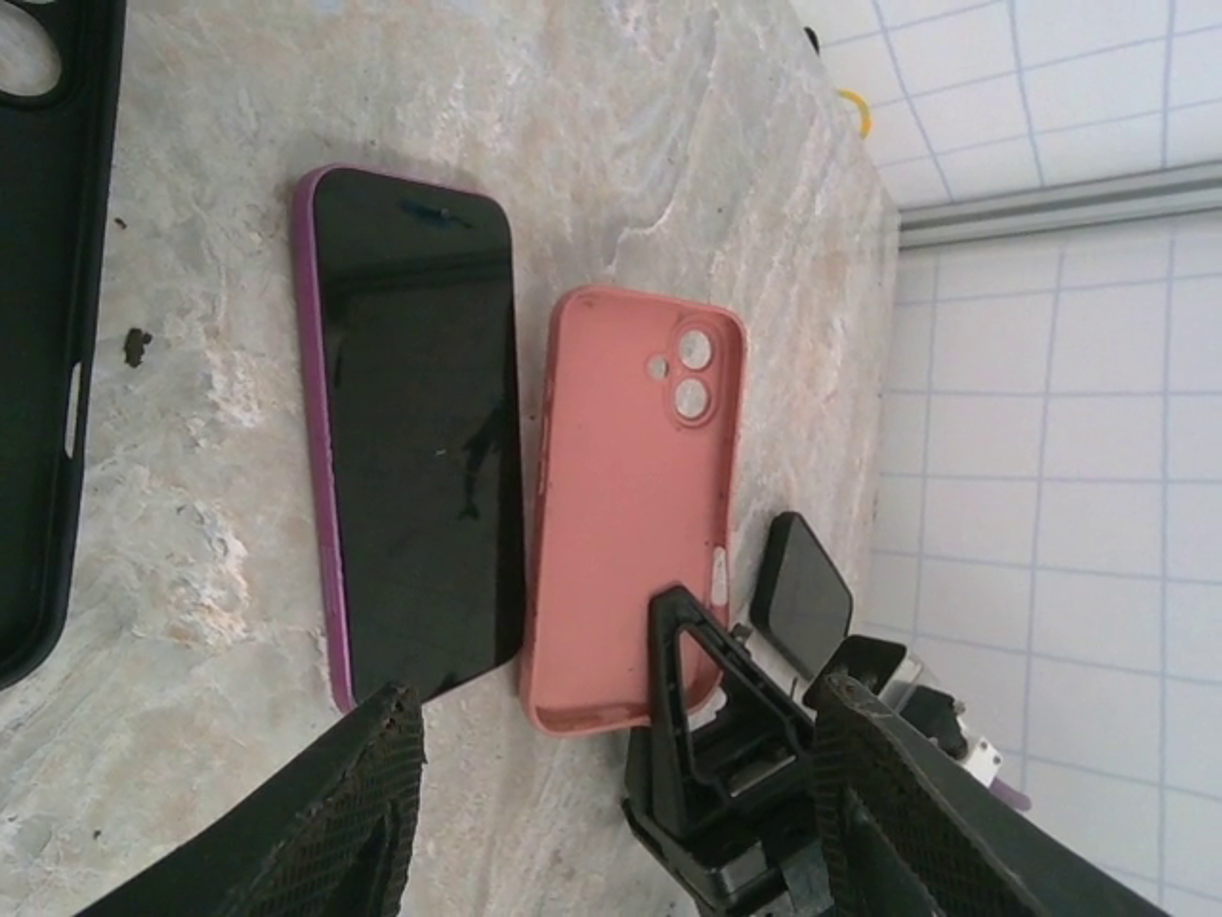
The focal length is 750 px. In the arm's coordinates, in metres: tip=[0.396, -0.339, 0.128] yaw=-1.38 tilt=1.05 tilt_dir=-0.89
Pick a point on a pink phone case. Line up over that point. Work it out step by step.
Pink phone case: at (631, 497)
Spot straight below the gripper: (158, 600)
Offset right in the image ≈ 0.143 m
Offset up in the image ≈ 0.011 m
Image right, in the arm's axes = (cos(yaw), sin(yaw)) = (cos(-1.38), sin(-1.38)) = (0.190, -0.982)
Image up, in the arm's axes = (-sin(yaw), cos(yaw)) = (0.982, 0.190)
Move = offset right * image right + offset up * image up = 0.143 * (0.190, -0.982) + 0.011 * (0.982, 0.190) = (0.038, -0.138) m
New position = tip + move = (0.396, -0.339) + (0.038, -0.138) = (0.434, -0.477) m
Distance to move = sqrt(0.038^2 + (-0.138)^2) = 0.143 m
Lined up before the move (within 0.02 m)? 0.143 >= 0.02, so no
